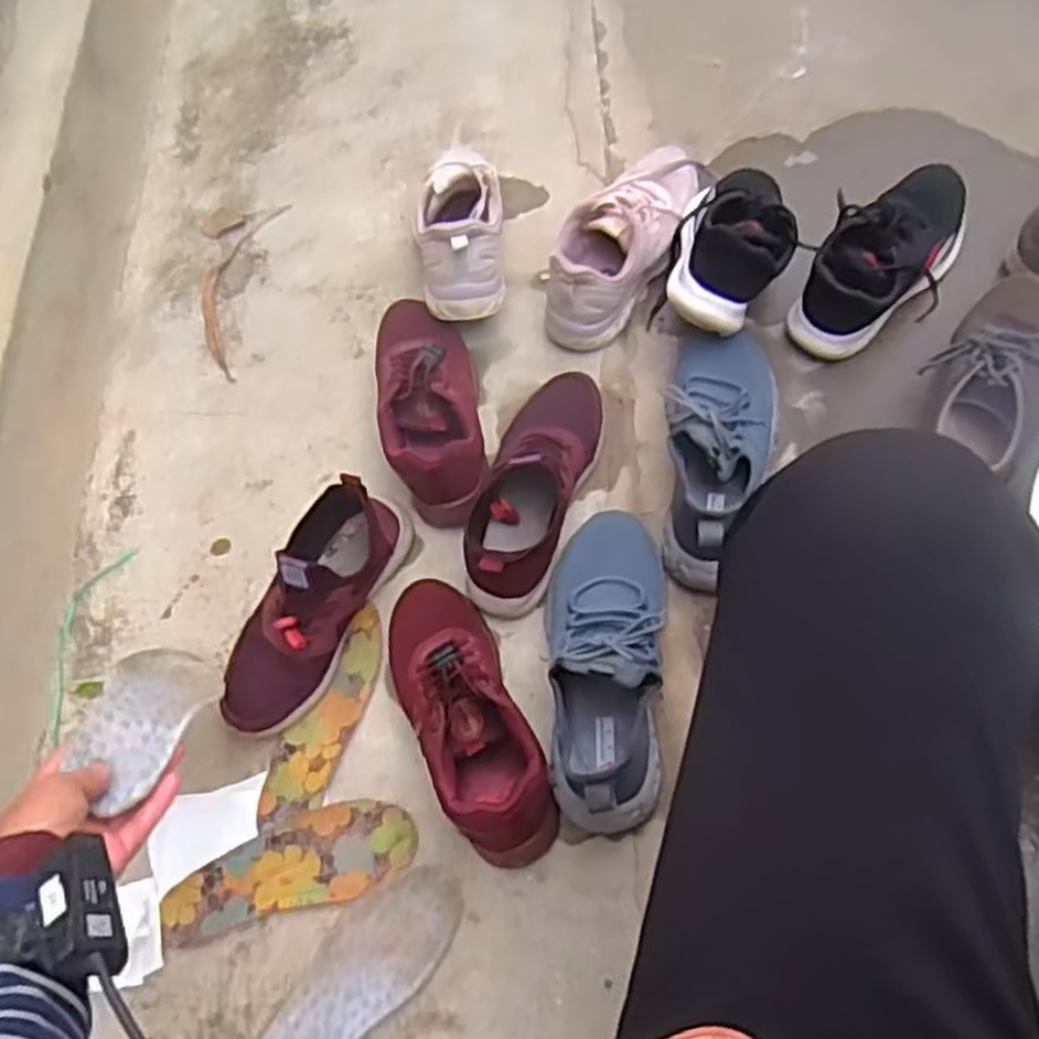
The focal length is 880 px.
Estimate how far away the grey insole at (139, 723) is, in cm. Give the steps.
Opposite edges: (203, 659), (93, 816)
Physical size across the view: about 14.6 cm
Size in the image = sqrt((203 - 93)^2 + (816 - 659)^2) = 192 px
Distance from the camera = focal length * physical size / size in the image = 880 * 14.6 / 192 = 66.9 cm
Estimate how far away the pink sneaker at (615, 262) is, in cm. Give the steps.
Opposite edges: (680, 147), (551, 341)
Physical size across the view: about 24.6 cm
Size in the image = sqrt((680 - 551)^2 + (341 - 147)^2) = 233 px
Distance from the camera = focal length * physical size / size in the image = 880 * 24.6 / 233 = 92.9 cm
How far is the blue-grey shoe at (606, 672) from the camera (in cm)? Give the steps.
Opposite edges: (606, 510), (606, 837)
Physical size across the view: about 27.8 cm
Size in the image = 837 - 510 = 327 px
Distance from the camera = focal length * physical size / size in the image = 880 * 27.8 / 327 = 74.8 cm
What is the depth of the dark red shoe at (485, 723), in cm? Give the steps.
Opposite edges: (412, 583), (526, 866)
Physical size across the view: about 26.0 cm
Size in the image = sqrt((526 - 412)^2 + (866 - 583)^2) = 305 px
Distance from the camera = focal length * physical size / size in the image = 880 * 26.0 / 305 = 75.0 cm
